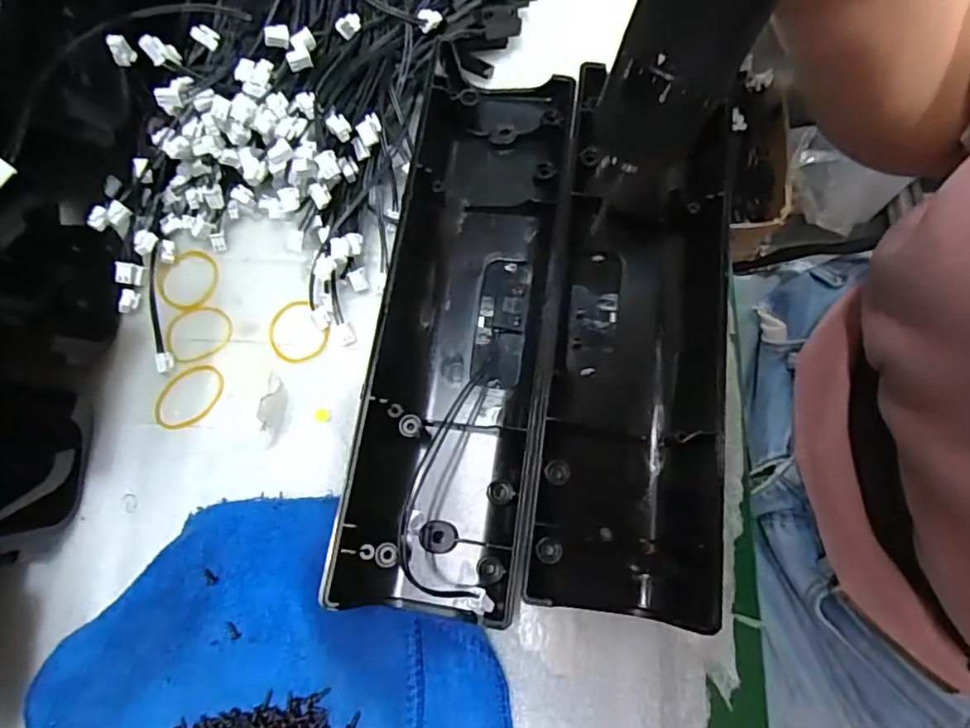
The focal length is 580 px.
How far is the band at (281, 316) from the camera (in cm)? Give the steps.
Edges: (297, 299), (297, 364)
Actual size: about 3.0 cm
Apparent size = 364 - 299 = 65 px
Distance = focal length * actual size / apparent size = 580 * 3.0 / 65 = 26.8 cm
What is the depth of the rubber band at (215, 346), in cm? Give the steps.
Edges: (165, 334), (233, 334)
Actual size: about 3.2 cm
Apparent size = 233 - 165 = 68 px
Distance = focal length * actual size / apparent size = 580 * 3.2 / 68 = 27.3 cm
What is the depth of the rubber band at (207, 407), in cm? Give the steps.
Edges: (160, 426), (217, 368)
Actual size: about 3.7 cm
Apparent size = sqrt((217 - 160)^2 + (426 - 368)^2) = 81 px
Distance = focal length * actual size / apparent size = 580 * 3.7 / 81 = 26.5 cm
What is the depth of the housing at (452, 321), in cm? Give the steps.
Edges: (499, 89), (426, 611)
Actual size: about 22.7 cm
Apparent size = sqrt((499 - 426)^2 + (611 - 89)^2) = 527 px
Distance = focal length * actual size / apparent size = 580 * 22.7 / 527 = 25.0 cm
